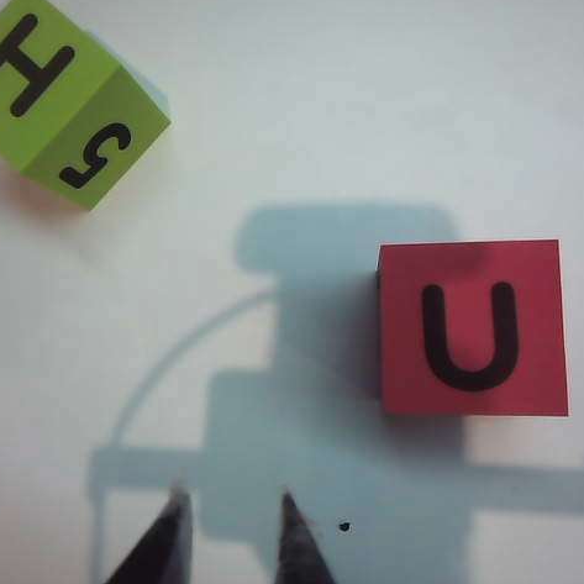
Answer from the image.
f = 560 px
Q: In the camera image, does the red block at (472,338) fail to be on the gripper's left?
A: Yes
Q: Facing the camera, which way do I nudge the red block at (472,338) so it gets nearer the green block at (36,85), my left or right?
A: Right
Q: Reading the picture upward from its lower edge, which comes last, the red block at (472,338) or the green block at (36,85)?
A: The green block
